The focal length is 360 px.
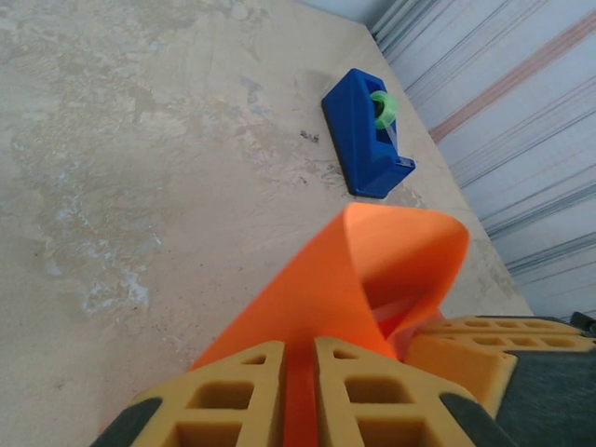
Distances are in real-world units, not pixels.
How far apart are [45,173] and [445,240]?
26.4 cm

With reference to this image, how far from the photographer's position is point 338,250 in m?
0.093

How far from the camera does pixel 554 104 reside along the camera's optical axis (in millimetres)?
589

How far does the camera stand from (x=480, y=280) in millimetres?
535

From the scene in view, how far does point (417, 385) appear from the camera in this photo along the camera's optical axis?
0.218ft

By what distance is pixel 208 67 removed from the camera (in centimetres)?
40.0

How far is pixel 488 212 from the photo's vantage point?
0.687 meters

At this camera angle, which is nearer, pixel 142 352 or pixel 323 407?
pixel 323 407

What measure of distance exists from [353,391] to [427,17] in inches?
32.19

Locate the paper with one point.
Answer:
(372,270)

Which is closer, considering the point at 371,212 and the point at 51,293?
the point at 371,212

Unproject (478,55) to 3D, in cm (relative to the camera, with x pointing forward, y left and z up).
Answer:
(66.0, -33.8, 30.4)

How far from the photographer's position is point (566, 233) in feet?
1.979

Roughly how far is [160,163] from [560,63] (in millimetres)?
636

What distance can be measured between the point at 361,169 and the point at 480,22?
1.464ft

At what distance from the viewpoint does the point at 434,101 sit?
73.0 centimetres

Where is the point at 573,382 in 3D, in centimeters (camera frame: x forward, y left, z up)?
(11.7, -9.1, -5.2)

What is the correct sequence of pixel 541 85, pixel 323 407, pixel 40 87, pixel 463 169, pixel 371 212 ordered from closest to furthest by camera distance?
1. pixel 323 407
2. pixel 371 212
3. pixel 40 87
4. pixel 541 85
5. pixel 463 169
